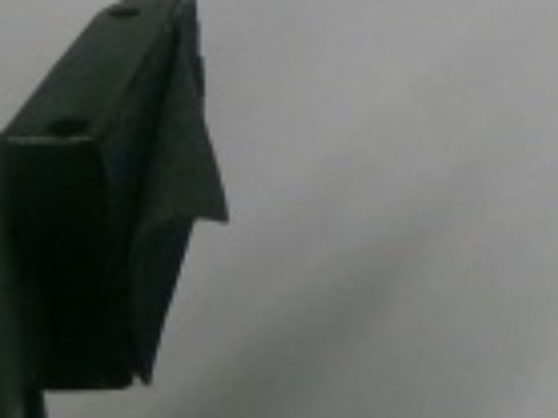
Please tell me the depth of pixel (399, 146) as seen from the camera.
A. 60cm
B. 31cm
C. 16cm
C
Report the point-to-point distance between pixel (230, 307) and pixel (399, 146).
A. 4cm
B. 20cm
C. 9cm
A
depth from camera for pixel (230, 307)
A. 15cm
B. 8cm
A
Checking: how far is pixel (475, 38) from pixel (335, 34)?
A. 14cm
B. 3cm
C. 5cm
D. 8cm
B
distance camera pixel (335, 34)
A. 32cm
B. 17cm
B
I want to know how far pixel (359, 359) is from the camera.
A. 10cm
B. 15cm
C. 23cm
B
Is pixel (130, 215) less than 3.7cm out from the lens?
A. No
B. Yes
A
